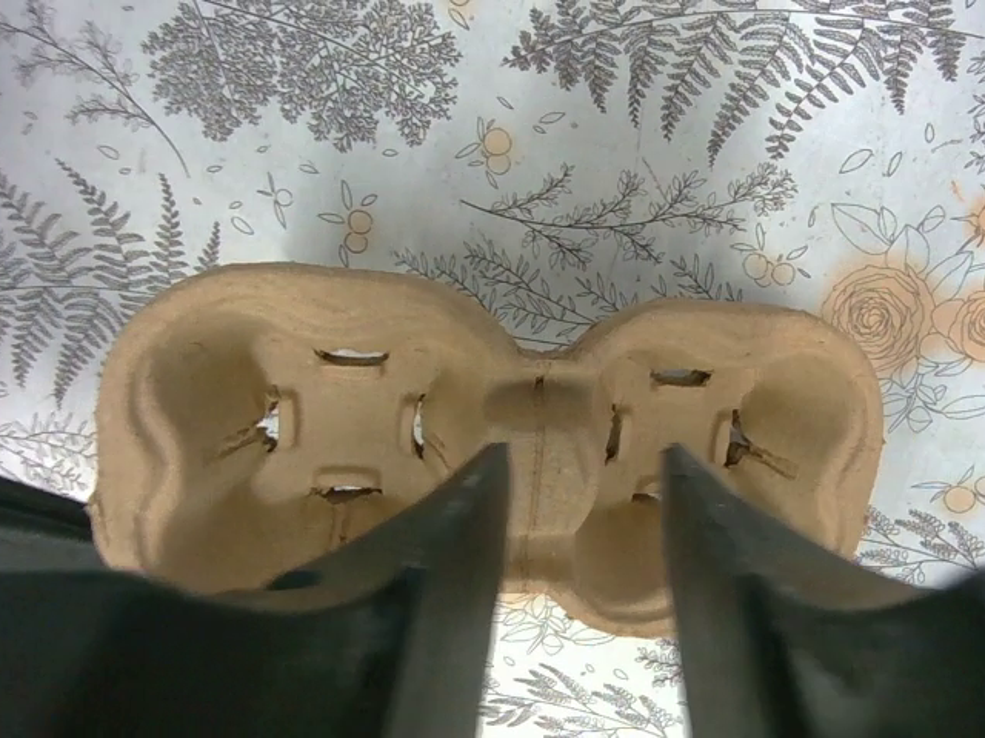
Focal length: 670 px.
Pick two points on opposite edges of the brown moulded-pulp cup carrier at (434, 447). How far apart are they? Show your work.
Physical span ≈ 21.4 cm
Edge pixels: (98, 419), (872, 485)
Span in the image = √((872 − 98)² + (485 − 419)²) = 777 px
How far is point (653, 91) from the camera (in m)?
0.24
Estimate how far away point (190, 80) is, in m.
0.25
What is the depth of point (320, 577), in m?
0.08
